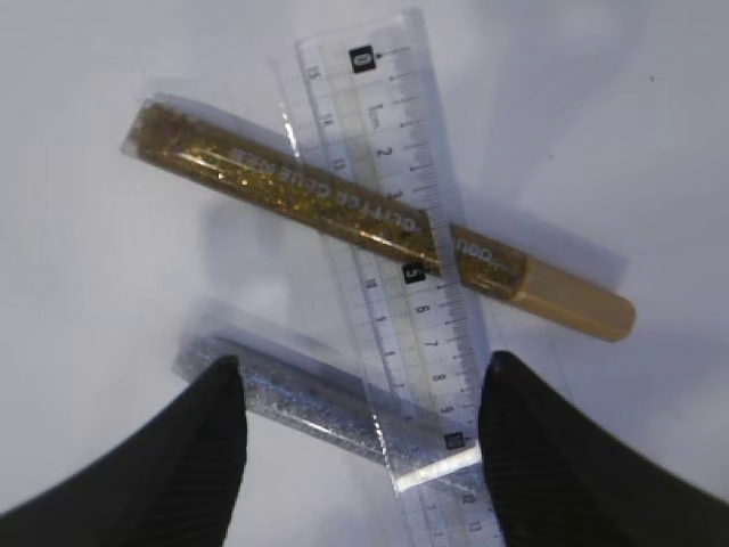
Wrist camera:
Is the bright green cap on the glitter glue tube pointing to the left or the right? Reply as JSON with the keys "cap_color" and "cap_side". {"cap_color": "gold or tan, not green", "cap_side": "right"}
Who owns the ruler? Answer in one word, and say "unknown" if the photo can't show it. Unknown
At what distance from the camera does the gold glue stick at (343, 218) appear? No need to be exact. Don't use digits. fourteen centimetres
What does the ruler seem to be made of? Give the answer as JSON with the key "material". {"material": "clear plastic"}
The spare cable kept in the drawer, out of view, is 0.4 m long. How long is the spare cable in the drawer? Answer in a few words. 0.4 m long
